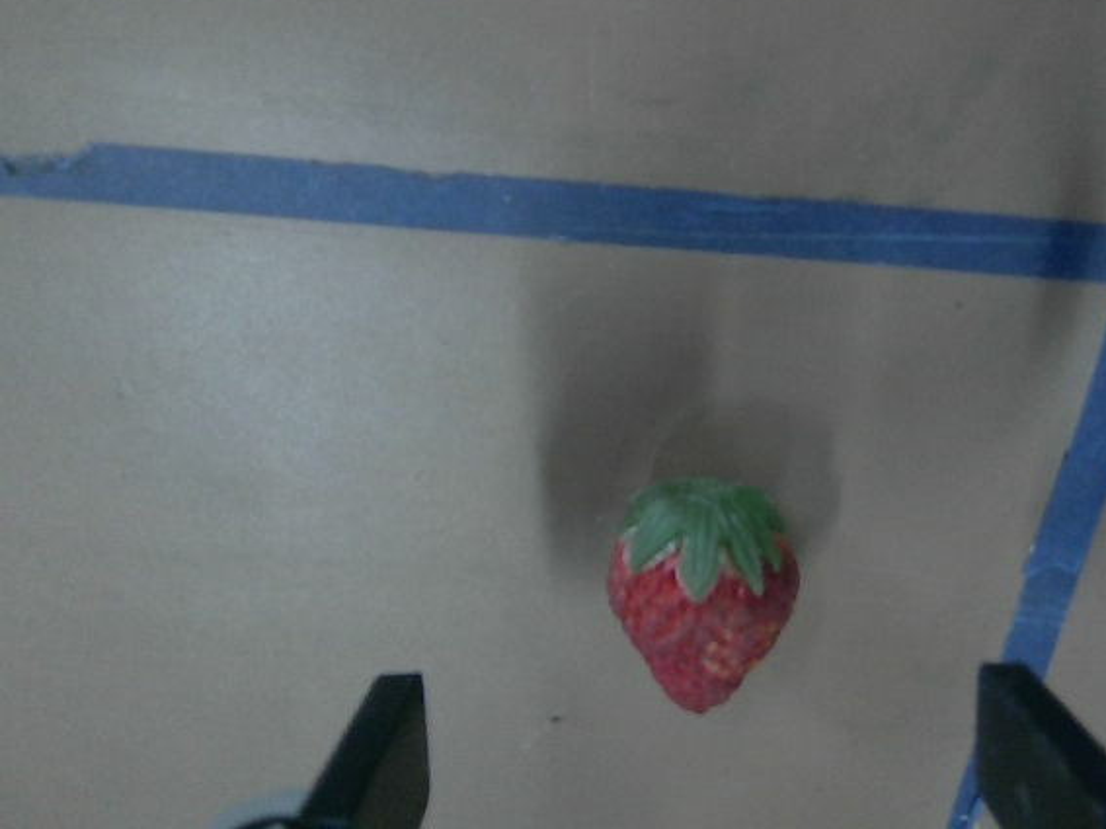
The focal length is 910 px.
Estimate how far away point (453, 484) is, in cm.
16.8
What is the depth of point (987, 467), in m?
0.163
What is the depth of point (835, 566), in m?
0.174
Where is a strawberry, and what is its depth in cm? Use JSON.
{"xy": [705, 566], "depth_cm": 14.3}
